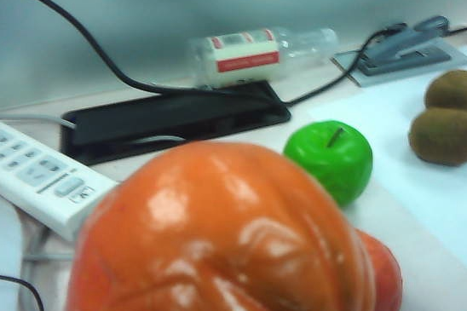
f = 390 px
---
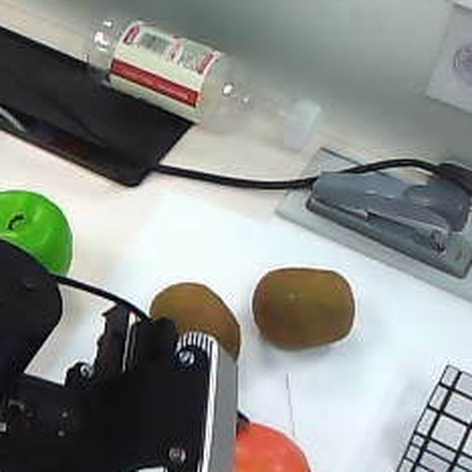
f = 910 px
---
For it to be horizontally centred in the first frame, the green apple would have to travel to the left.
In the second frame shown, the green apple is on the left.
